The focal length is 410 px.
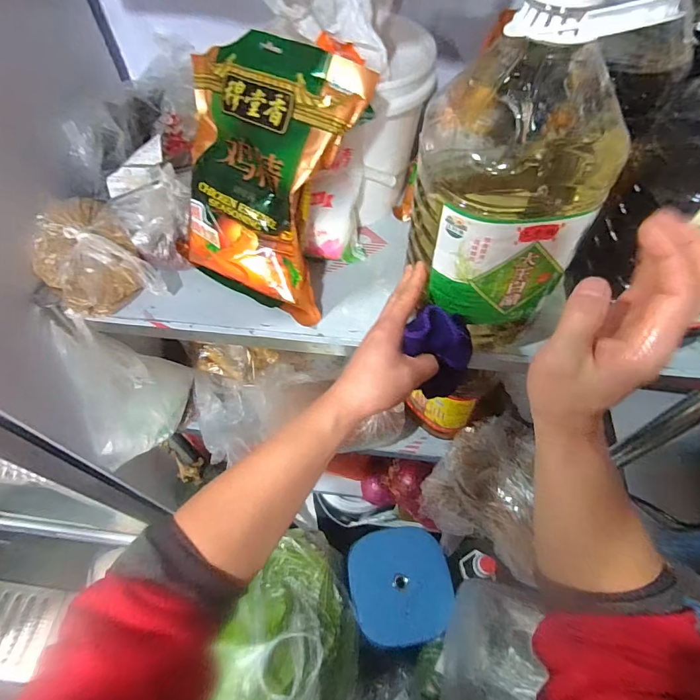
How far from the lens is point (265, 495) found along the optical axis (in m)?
0.35

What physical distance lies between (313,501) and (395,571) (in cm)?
30.9

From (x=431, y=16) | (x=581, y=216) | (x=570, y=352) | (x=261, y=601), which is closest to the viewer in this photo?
(x=570, y=352)

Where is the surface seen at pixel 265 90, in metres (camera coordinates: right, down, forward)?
(-0.083, -0.255, 0.402)

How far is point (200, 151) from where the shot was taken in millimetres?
461

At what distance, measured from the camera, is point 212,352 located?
78.4cm

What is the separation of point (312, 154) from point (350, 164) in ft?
0.36

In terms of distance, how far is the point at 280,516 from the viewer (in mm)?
360

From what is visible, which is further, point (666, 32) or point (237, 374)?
point (237, 374)

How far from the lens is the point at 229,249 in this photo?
1.591 feet

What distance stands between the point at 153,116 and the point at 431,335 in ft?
1.65

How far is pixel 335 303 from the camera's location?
1.737 feet

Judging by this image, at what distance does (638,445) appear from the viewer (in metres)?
0.65

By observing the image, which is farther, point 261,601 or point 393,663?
point 393,663

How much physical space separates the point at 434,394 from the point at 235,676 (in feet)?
2.58

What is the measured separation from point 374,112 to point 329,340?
0.855 ft

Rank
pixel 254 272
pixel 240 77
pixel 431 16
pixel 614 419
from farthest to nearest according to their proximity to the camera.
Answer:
pixel 614 419
pixel 431 16
pixel 254 272
pixel 240 77

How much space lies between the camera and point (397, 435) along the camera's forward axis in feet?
2.58

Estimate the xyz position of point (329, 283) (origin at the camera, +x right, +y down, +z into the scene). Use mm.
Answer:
(-27, -90, 550)

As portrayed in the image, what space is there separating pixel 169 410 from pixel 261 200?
451 millimetres

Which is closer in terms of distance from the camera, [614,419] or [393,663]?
[614,419]

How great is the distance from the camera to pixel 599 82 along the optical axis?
29.1 centimetres

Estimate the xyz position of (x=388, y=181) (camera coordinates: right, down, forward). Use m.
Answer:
(0.051, -0.224, 0.543)
